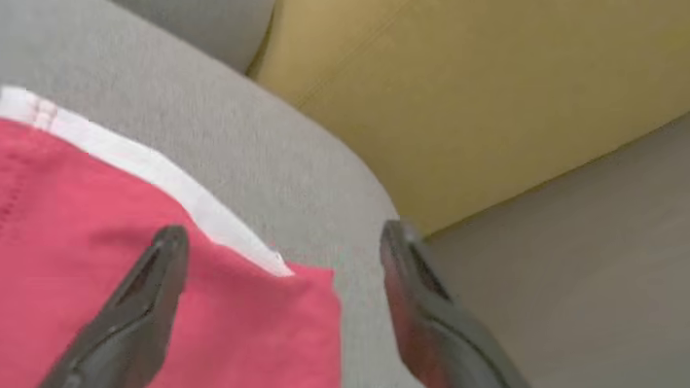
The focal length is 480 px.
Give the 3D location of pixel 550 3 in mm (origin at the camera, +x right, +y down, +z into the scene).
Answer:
(146, -137, 368)

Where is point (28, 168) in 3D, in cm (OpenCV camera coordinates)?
(-9.5, -0.8, 13.2)

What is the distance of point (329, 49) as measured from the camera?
1.394 ft

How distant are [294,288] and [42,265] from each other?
0.091m

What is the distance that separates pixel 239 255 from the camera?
167mm

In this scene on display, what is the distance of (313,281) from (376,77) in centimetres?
26.1

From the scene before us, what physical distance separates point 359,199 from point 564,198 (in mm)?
285

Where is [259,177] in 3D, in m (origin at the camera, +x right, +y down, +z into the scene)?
(-0.050, -0.010, 0.278)

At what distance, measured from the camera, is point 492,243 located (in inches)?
22.84

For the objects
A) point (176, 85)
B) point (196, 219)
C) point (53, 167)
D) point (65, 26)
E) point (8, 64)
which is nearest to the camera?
point (53, 167)

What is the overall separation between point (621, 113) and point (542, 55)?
0.121m

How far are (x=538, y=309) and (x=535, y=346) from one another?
0.037 m

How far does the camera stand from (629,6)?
0.375 metres

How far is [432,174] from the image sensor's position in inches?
20.51

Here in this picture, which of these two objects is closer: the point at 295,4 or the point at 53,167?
the point at 53,167

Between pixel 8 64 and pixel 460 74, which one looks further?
pixel 460 74

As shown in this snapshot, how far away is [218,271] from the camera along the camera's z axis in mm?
159

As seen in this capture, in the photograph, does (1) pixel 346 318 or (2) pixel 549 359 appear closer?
(1) pixel 346 318

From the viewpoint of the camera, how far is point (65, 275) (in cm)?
12.9

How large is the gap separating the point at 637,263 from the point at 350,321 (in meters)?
0.322

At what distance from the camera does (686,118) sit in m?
0.486

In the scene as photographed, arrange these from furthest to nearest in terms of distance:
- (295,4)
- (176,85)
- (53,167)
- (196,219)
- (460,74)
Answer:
(295,4), (460,74), (176,85), (196,219), (53,167)

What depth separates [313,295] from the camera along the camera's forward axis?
0.651 ft
